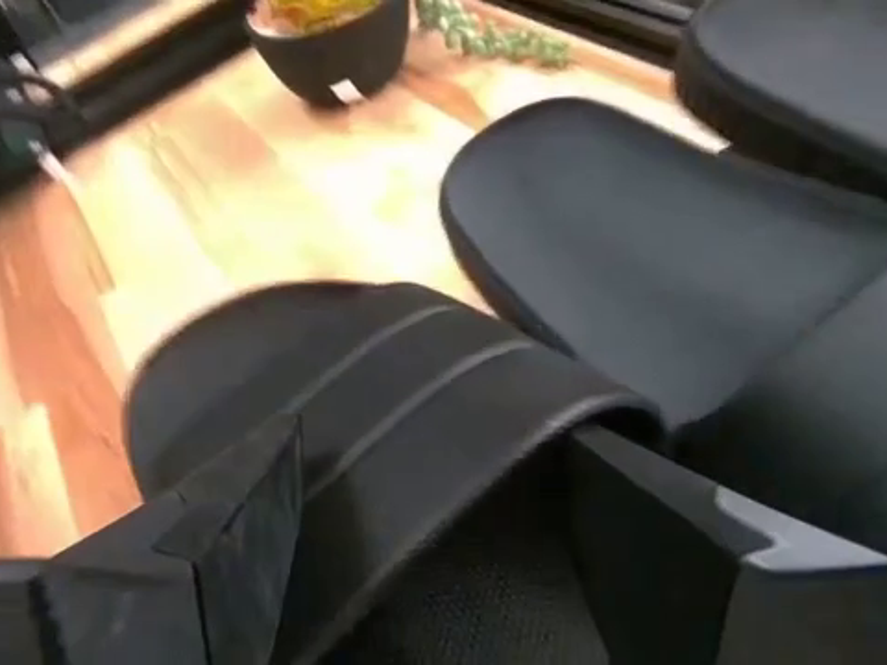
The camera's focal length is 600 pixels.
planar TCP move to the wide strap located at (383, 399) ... Left 0.9 centimetres, then up 0.4 centimetres
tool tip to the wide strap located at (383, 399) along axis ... 0.6 centimetres
